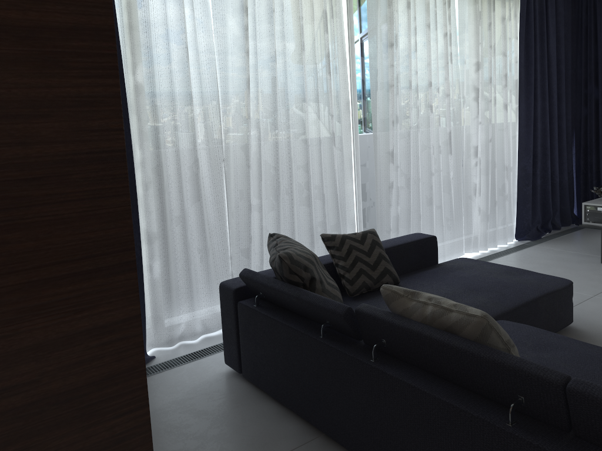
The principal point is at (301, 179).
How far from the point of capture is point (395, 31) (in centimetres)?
413

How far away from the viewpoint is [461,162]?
4727mm

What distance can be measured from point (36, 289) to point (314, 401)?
141 cm

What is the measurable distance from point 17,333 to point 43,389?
0.15 metres

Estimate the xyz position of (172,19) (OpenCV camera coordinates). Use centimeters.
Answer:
(-77, -96, 311)

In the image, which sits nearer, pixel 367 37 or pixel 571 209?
pixel 367 37

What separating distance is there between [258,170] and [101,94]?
7.47 feet

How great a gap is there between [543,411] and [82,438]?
122cm

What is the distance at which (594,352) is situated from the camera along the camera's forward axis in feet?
7.11

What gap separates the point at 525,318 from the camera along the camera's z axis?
2.81m

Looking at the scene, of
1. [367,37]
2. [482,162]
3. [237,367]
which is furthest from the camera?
[482,162]

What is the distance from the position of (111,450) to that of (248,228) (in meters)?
2.18

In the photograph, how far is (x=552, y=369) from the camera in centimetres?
144

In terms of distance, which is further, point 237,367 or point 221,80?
point 221,80

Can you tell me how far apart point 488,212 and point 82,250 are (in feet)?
14.5

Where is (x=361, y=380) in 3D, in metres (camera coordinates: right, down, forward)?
(0.23, 0.75, 1.94)

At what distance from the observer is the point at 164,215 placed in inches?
121

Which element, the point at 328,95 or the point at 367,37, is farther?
the point at 367,37

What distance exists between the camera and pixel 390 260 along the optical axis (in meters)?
3.37

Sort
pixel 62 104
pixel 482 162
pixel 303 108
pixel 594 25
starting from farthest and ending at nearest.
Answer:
pixel 594 25 > pixel 482 162 > pixel 303 108 > pixel 62 104

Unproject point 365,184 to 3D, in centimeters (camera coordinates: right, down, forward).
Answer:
(54, 5, 433)

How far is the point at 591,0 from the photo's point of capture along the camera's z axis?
222 inches

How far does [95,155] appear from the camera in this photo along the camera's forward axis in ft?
4.04
